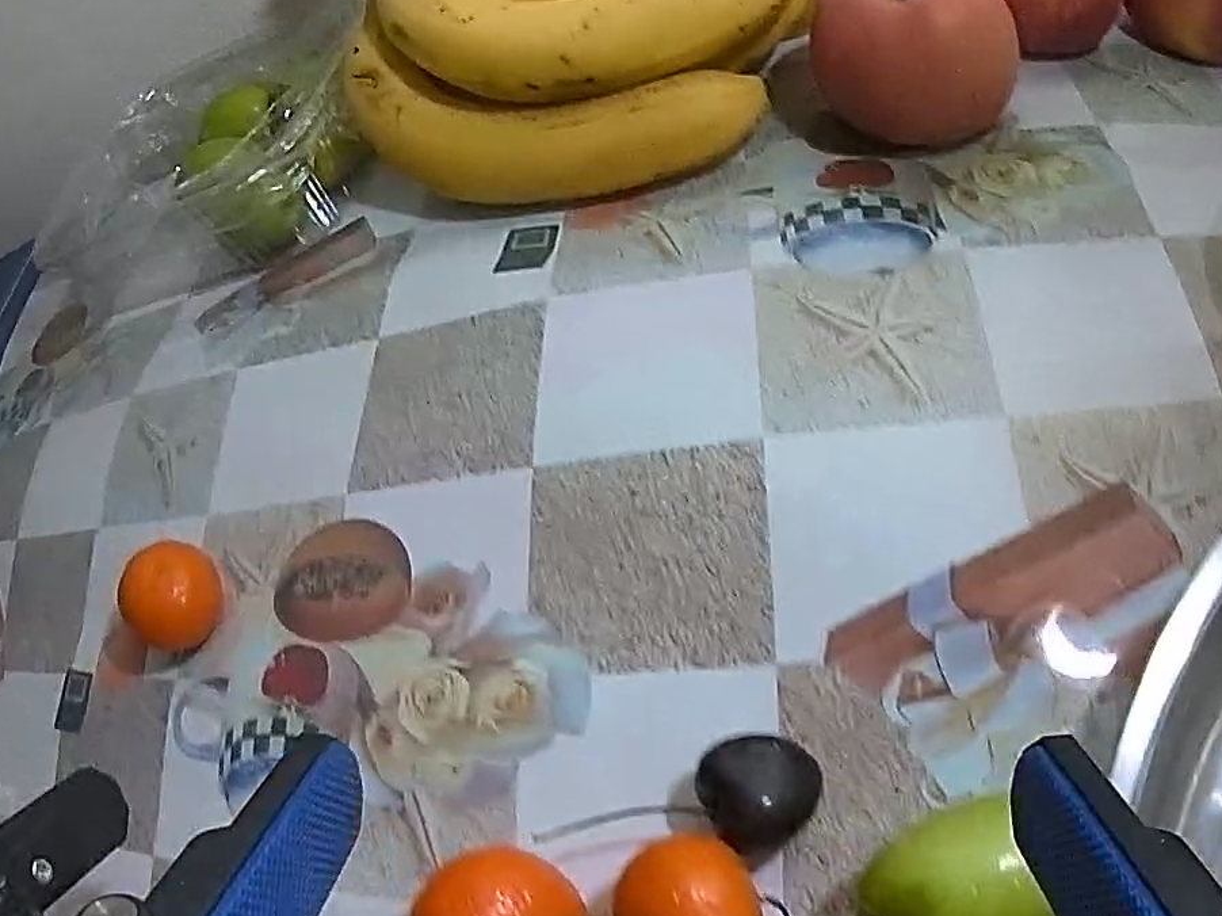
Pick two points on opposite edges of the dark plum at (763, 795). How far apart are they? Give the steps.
Real span ≈ 2.7 cm
Endpoints: (713, 745), (800, 832)
Span in the image = √((800 - 713)² + (832 - 745)²) = 123 px
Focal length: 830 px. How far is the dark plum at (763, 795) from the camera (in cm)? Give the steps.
Depth = focal length × real span / span in the image = 830 × 2.7 / 123 = 18.2 cm
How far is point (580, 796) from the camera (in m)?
0.196
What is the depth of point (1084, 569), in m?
0.188
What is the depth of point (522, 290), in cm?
26.9
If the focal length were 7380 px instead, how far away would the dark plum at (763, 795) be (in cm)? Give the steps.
Depth = focal length × real span / span in the image = 7380 × 2.7 / 123 = 162.0 cm
